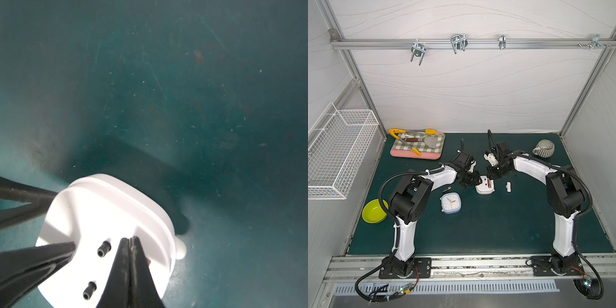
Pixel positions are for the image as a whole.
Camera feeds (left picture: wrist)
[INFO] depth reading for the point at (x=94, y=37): 13.8 cm
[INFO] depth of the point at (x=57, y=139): 14.9 cm
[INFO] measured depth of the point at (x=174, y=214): 13.8 cm
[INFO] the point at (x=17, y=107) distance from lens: 15.3 cm
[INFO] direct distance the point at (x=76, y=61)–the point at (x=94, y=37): 2.4 cm
